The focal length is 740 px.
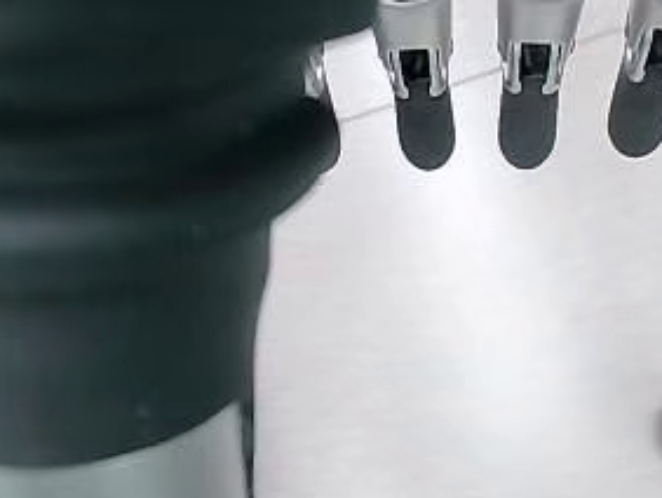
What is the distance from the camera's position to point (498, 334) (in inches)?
23.42

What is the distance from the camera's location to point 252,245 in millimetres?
65

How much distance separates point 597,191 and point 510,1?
1.576 ft

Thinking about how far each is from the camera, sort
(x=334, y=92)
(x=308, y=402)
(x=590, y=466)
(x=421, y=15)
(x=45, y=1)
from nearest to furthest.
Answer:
(x=45, y=1)
(x=421, y=15)
(x=590, y=466)
(x=308, y=402)
(x=334, y=92)

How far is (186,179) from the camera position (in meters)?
0.058

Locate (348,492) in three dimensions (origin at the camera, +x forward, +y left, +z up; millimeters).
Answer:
(600, -14, -201)

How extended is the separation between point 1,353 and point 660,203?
1.951 feet

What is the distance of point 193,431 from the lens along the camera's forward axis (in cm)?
6.8

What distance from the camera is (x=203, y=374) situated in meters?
0.066

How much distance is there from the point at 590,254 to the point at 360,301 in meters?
0.199

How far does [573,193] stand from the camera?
60.6 cm

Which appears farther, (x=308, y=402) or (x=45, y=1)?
(x=308, y=402)

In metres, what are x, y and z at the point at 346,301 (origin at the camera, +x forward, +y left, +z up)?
(0.650, -0.014, -0.047)

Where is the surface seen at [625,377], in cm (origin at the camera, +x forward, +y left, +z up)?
(55.1, -23.0, -9.9)

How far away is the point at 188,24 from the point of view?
5.2 centimetres

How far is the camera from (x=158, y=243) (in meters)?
0.058

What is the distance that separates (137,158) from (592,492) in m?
0.558

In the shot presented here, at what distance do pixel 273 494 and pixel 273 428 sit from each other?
5.5 centimetres

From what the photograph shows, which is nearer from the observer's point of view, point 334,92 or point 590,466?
point 590,466

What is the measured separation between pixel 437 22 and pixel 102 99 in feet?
0.384

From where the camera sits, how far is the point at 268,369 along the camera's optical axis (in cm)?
65.6

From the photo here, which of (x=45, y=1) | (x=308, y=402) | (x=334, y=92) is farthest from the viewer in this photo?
(x=334, y=92)
